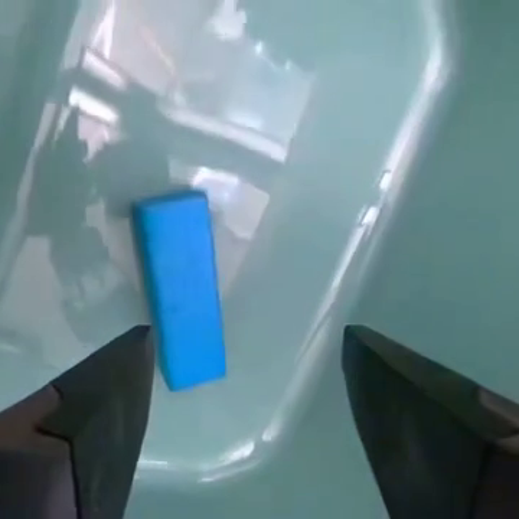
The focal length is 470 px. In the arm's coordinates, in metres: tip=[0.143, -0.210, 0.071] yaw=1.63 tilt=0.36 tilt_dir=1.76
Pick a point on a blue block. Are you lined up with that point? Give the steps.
Blue block: pixel (175, 237)
Where the gripper would land: (174, 264)
Offset right in the picture: about 0.001 m
Offset up in the picture: about 0.010 m
Picture right, in the arm's axes = (cos(yaw), sin(yaw)) = (cos(1.63), sin(1.63)) = (-0.059, 0.998)
Picture up, in the arm's axes = (-sin(yaw), cos(yaw)) = (-0.998, -0.059)
Move = offset right * picture right + offset up * picture up = 0.001 * (-0.059, 0.998) + 0.010 * (-0.998, -0.059) = (-0.010, 0.000) m
Goal = tip + move = (0.143, -0.210) + (-0.010, 0.000) = (0.133, -0.210) m
Distance to move = sqrt((-0.010)^2 + 0.000^2) = 0.010 m
Lined up (within 0.02 m)? 0.010 < 0.02, so yes
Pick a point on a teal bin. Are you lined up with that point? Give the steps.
Teal bin: pixel (414, 139)
Where the gripper would land: (174, 264)
Offset right in the picture: about 0.116 m
Offset up in the picture: about 0.040 m
Picture right, in the arm's axes = (cos(yaw), sin(yaw)) = (cos(1.63), sin(1.63)) = (-0.059, 0.998)
Picture up, in the arm's axes = (-sin(yaw), cos(yaw)) = (-0.998, -0.059)
Move = offset right * picture right + offset up * picture up = 0.116 * (-0.059, 0.998) + 0.040 * (-0.998, -0.059) = (-0.047, 0.113) m
Goal = tip + move = (0.143, -0.210) + (-0.047, 0.113) = (0.096, -0.097) m
Distance to move = sqrt((-0.047)^2 + 0.113^2) = 0.122 m
Lined up (within 0.02 m)? 0.122 >= 0.02, so no
